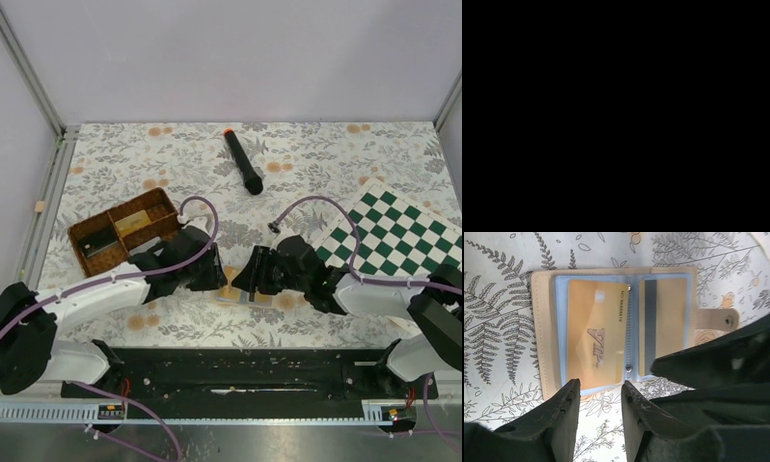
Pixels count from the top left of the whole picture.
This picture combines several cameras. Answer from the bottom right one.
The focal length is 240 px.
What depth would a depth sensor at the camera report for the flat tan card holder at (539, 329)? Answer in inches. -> about 7.1 inches
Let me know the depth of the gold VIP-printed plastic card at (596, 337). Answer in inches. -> about 7.6 inches
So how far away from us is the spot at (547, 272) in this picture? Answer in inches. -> about 6.8 inches
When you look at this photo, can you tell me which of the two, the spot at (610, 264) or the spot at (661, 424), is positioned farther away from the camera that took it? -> the spot at (610, 264)
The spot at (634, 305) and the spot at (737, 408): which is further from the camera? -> the spot at (634, 305)
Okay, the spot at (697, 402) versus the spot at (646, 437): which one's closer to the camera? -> the spot at (646, 437)
